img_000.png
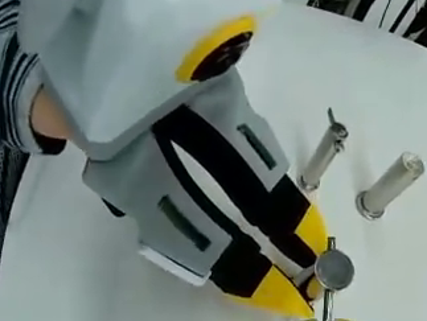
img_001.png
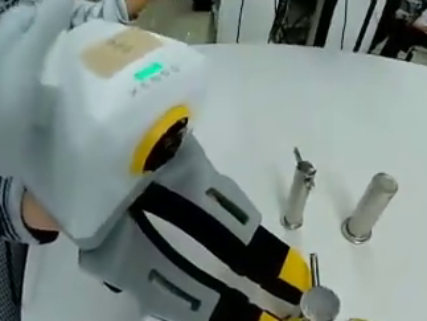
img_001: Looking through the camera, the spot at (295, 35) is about 86.4 inches away.
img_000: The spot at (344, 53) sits 13.5 inches from the camera.
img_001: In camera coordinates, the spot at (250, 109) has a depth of 13.1 inches.
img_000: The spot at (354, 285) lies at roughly 6.3 inches from the camera.
